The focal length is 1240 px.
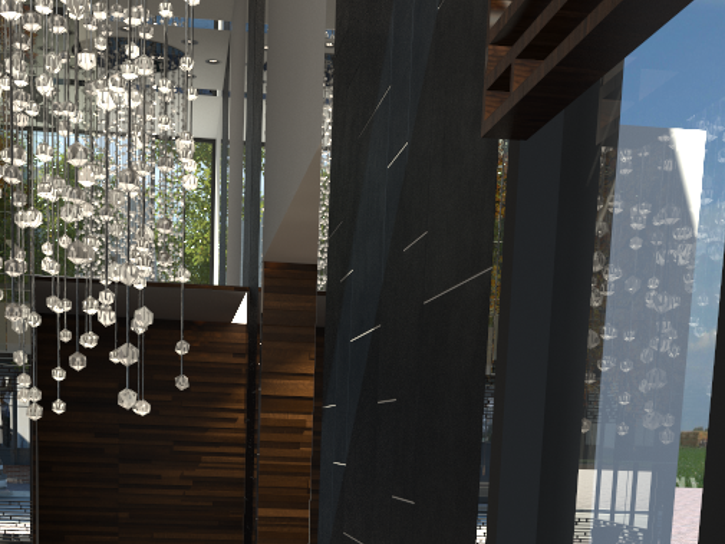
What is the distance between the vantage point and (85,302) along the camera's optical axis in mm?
3472

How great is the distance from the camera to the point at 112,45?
9.32m

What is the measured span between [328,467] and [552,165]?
2505mm

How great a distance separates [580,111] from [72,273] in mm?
7761

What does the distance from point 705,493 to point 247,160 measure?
8458mm

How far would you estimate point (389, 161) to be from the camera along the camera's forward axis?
320cm

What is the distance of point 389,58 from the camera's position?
330 cm

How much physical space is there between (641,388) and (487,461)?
2.22 ft

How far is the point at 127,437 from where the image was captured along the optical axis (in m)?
11.8

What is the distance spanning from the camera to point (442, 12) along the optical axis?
2657mm

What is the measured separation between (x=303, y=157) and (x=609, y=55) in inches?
162

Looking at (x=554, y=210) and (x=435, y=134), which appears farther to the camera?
(x=435, y=134)

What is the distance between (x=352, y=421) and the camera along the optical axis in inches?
141

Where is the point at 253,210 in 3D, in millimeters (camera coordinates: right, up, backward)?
(-750, 395, -9038)

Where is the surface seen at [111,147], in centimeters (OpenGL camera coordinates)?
(-174, 82, -923)

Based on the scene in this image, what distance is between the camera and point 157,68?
9347 mm

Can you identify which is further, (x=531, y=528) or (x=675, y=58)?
(x=531, y=528)

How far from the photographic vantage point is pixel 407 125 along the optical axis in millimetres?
2985

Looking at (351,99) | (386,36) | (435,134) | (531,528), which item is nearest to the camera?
(531,528)

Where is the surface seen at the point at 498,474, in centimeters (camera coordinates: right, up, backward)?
(19, -27, -169)

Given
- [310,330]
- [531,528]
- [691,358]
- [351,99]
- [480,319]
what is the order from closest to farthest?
[691,358] → [531,528] → [480,319] → [351,99] → [310,330]

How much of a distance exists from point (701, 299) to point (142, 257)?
6.72ft

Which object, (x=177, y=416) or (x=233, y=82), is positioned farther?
(x=177, y=416)
